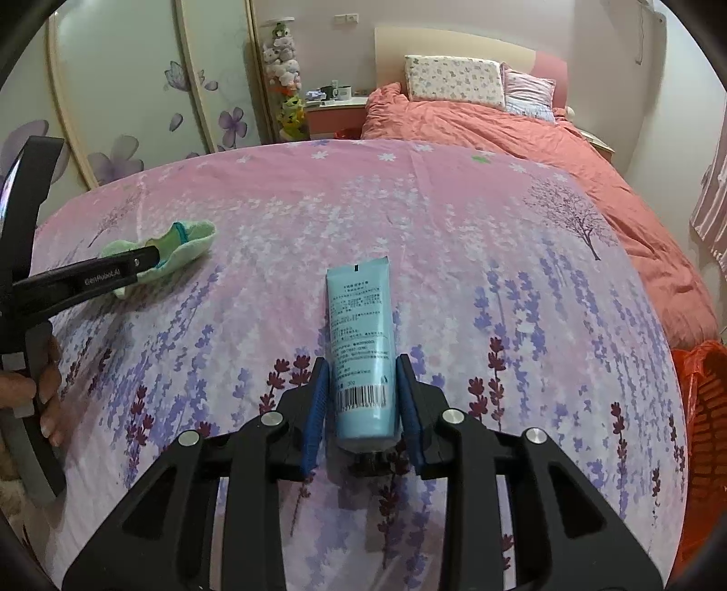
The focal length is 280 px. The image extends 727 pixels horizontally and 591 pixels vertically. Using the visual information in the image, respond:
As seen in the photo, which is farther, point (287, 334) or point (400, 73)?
point (400, 73)

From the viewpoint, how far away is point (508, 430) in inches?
4.18

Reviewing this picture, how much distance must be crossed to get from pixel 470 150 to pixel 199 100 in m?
1.534

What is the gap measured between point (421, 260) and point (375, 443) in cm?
11.7

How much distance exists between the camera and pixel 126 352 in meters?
0.136

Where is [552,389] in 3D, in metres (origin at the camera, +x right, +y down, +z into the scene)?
(0.098, 0.048, 0.115)

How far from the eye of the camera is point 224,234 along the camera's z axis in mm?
206

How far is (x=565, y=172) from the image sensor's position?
28.1cm

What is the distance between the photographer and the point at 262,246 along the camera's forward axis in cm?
19.3

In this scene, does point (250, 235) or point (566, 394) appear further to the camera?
point (250, 235)

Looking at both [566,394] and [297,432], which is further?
[566,394]

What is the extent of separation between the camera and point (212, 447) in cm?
6.7

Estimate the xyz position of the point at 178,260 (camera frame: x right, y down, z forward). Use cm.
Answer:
(-13.3, -2.6, 17.0)

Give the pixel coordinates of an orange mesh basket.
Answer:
(704, 409)

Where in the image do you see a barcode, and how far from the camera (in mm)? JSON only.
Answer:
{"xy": [362, 397], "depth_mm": 102}

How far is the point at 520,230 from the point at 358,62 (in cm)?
210.4

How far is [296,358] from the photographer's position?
0.136 metres

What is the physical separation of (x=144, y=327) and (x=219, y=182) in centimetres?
19.5

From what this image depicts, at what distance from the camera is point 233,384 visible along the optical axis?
12.7 centimetres
